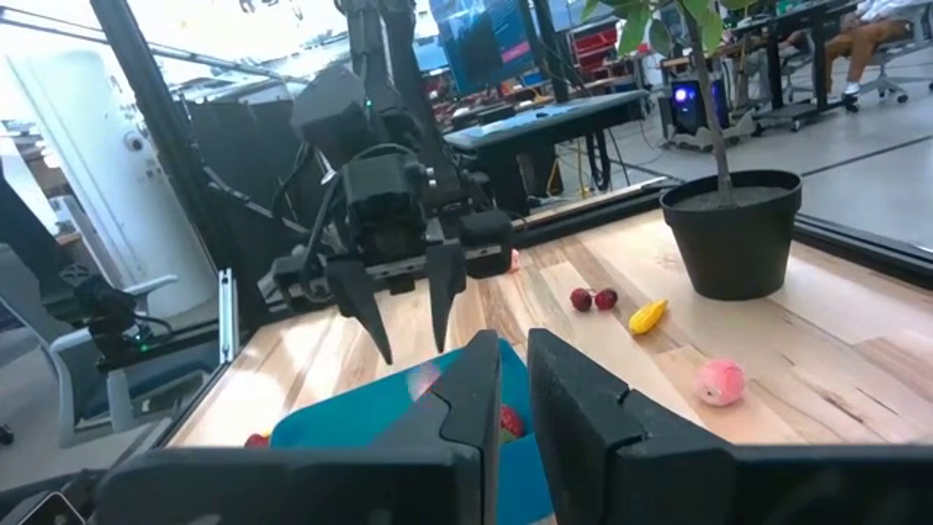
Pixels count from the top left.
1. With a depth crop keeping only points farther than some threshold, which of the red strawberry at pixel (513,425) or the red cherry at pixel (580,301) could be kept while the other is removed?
the red cherry
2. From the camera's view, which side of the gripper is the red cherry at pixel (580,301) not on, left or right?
left
